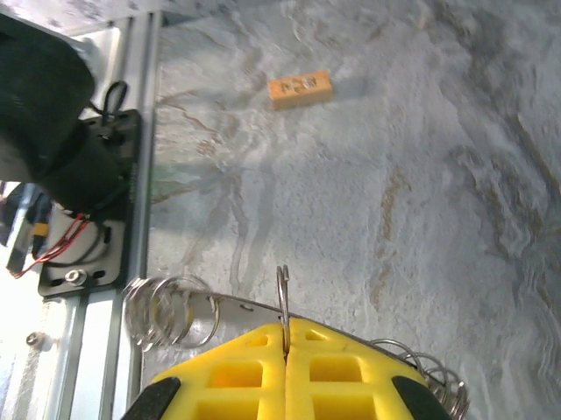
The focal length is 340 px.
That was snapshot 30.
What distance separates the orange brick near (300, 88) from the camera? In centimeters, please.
The camera sees the orange brick near (300, 88) at a depth of 33.6 cm.
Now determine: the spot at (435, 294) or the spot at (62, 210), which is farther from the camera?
In this photo, of the spot at (435, 294) and the spot at (62, 210), the more distant one is the spot at (62, 210).
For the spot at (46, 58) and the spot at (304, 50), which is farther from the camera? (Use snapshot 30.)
Of the two, the spot at (46, 58) and the spot at (304, 50), the farther is the spot at (304, 50).
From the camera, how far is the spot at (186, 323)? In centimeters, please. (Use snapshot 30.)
Measured from the camera, the spot at (186, 323) is 24.3 cm away.
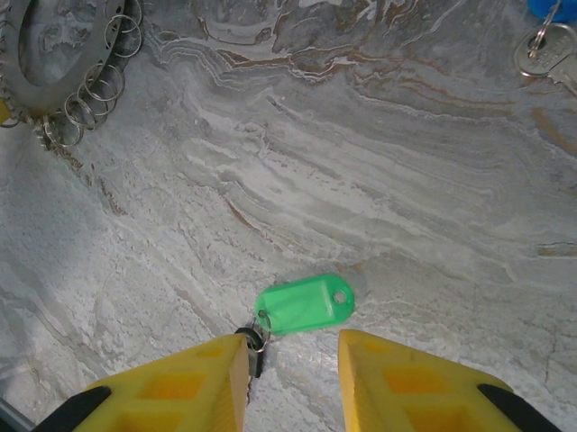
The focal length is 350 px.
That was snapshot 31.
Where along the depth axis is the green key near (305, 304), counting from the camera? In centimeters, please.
Along the camera's viewing axis, the green key near (305, 304) is 15.8 cm out.
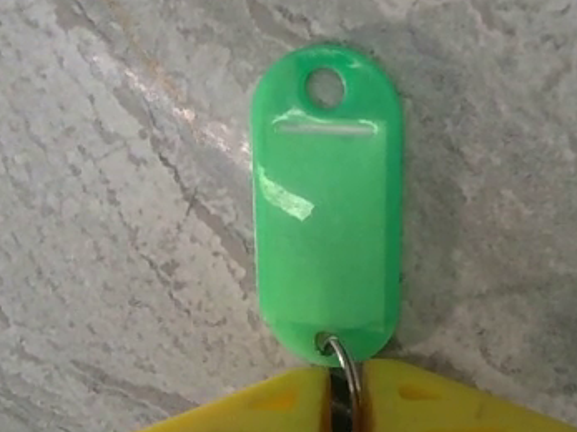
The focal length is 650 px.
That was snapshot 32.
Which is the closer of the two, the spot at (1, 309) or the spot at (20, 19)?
Comparing the spot at (1, 309) and the spot at (20, 19), the smaller distance from the camera belongs to the spot at (20, 19).
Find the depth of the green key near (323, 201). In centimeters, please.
The distance between the lens and the green key near (323, 201) is 9.2 cm.
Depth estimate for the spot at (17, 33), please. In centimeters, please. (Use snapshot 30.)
The distance from the camera to the spot at (17, 33) comes out to 20.4 cm.
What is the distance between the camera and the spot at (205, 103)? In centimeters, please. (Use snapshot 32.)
The spot at (205, 103) is at a depth of 9.8 cm.
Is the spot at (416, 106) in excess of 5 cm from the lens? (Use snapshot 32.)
Yes
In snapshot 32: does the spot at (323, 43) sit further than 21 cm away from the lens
No
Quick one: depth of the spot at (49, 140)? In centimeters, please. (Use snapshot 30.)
The distance from the camera to the spot at (49, 140) is 21.4 cm.
